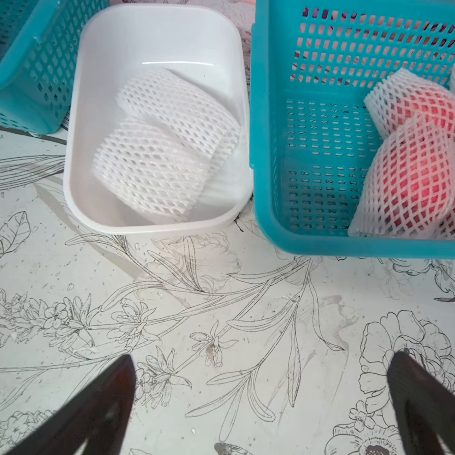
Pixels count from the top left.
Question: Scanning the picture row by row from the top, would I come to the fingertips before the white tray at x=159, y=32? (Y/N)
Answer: N.

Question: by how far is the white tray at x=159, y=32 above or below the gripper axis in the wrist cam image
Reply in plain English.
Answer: In tool coordinates, the vertical delta from the gripper's pointing axis to the white tray at x=159, y=32 is 5.6 in up.

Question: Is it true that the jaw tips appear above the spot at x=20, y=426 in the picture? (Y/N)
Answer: Y.

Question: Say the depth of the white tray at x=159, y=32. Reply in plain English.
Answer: The picture puts the white tray at x=159, y=32 at a depth of 12.1 in.

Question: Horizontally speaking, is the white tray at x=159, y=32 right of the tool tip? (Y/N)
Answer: N.

